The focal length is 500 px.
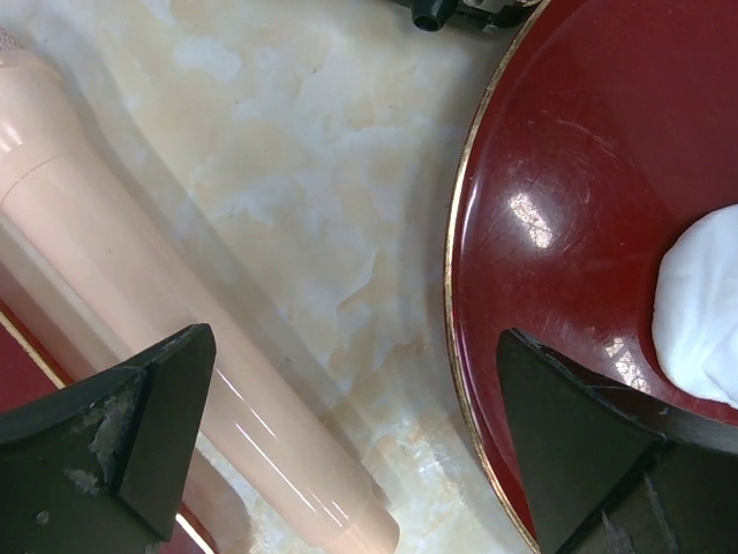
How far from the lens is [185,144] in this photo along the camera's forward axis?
0.19 m

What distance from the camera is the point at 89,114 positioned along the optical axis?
7.28 inches

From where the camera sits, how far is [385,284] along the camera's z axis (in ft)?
0.64

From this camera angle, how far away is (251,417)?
0.16 meters

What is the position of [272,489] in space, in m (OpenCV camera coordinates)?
(-0.033, 0.072, 0.166)

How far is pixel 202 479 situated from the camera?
19.1 cm

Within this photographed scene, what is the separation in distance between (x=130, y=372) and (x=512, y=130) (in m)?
0.16

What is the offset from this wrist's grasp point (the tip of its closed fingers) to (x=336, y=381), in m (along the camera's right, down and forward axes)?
(-0.007, 0.021, 0.044)

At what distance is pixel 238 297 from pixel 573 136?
144 mm

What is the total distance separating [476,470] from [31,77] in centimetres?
20.8

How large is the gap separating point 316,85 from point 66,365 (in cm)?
14.4

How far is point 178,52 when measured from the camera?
187mm

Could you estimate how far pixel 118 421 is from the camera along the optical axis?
0.295 ft

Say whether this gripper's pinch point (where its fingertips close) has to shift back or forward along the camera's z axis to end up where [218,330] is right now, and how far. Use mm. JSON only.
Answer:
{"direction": "forward", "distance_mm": 19}

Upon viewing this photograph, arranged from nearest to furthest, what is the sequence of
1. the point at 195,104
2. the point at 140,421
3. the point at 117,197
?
1. the point at 140,421
2. the point at 117,197
3. the point at 195,104

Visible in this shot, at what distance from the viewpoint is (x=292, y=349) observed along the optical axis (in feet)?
0.63

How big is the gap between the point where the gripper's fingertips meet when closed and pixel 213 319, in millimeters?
52

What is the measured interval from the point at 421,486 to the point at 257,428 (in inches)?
2.89

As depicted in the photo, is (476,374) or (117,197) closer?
(117,197)

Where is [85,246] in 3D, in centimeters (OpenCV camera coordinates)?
(-9.1, -1.0, 15.5)

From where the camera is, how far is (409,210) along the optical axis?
19.4 cm

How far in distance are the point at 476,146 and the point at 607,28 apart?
0.253 feet

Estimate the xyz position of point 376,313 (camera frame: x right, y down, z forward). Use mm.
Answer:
(3, 14, 194)

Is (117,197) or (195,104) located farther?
(195,104)

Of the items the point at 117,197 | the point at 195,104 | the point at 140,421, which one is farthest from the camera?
the point at 195,104

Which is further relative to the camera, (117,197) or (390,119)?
(390,119)

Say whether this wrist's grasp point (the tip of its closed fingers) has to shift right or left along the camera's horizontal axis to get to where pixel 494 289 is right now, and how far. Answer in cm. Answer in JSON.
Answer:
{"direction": "right", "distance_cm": 5.3}
